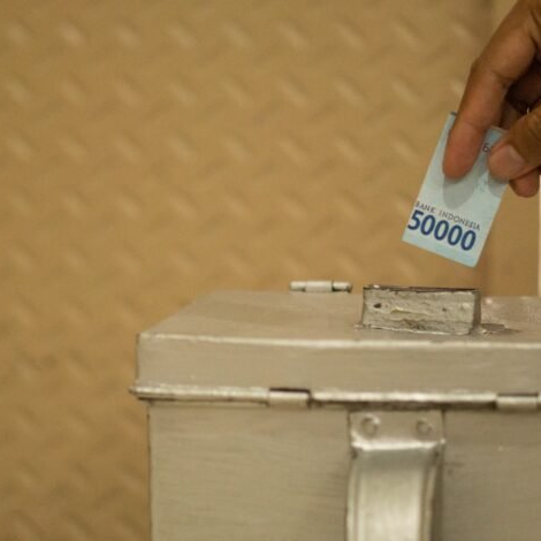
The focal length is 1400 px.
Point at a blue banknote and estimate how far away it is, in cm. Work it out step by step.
Position in the image: (456, 205)
Endpoints: (440, 254), (490, 128)
Size in pixels = sqrt((490 - 440)**2 + (254 - 128)**2) = 136 px
Real size ~ 6.8 cm
Depth = focal length * real size / size in pixels = 1400 * 6.8 / 136 = 70.0 cm
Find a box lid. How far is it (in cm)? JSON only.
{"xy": [423, 360], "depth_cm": 59.3}
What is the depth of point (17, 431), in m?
0.96
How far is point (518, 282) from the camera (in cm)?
91.3
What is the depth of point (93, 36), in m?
0.94
